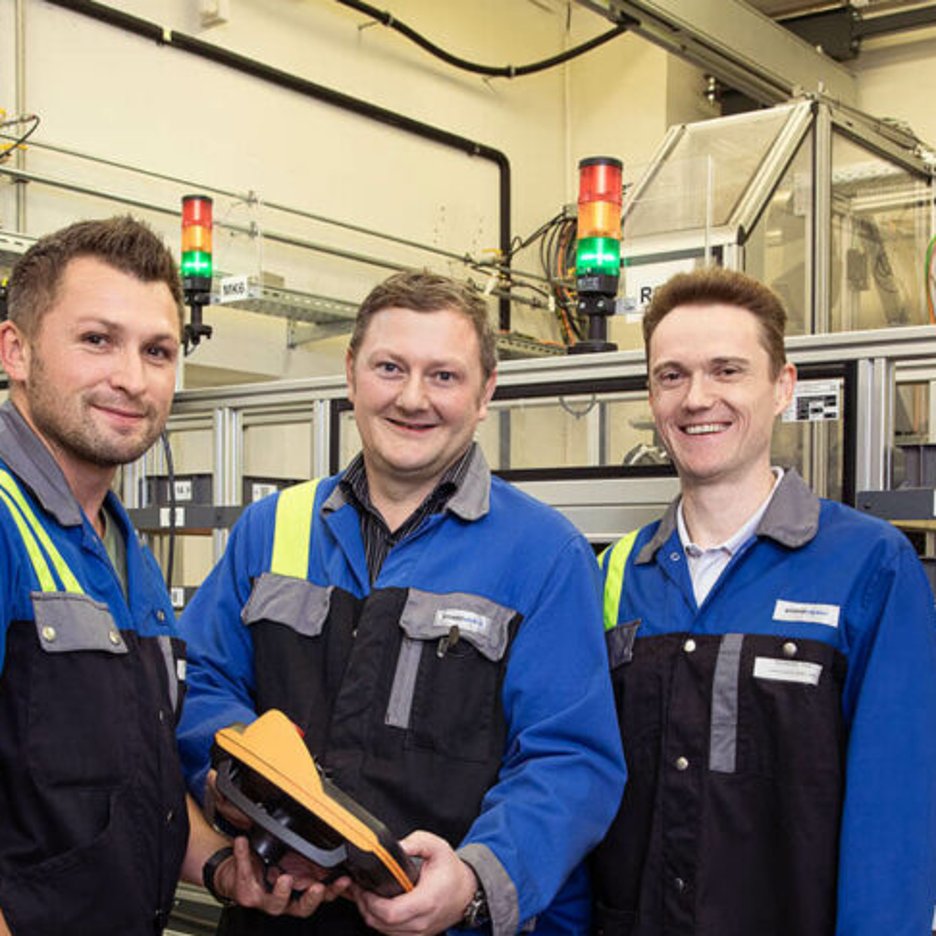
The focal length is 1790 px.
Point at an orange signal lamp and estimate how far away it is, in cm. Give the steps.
Location: (598, 247)
Edge pixels: (592, 349), (601, 156)
Apparent size = sqrt((601 - 592)^2 + (349 - 156)^2) = 193 px
Physical size ≈ 31.3 cm
Distance = focal length * physical size / apparent size = 1790 * 31.3 / 193 = 290.3 cm
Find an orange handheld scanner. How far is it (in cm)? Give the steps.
Location: (303, 807)
Edge pixels: (216, 734), (407, 890)
Apparent size = sqrt((407 - 216)^2 + (890 - 734)^2) = 247 px
Physical size ≈ 25.3 cm
Distance = focal length * physical size / apparent size = 1790 * 25.3 / 247 = 183.3 cm
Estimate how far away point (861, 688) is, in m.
2.089
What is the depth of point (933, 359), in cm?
236.4
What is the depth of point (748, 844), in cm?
211.8
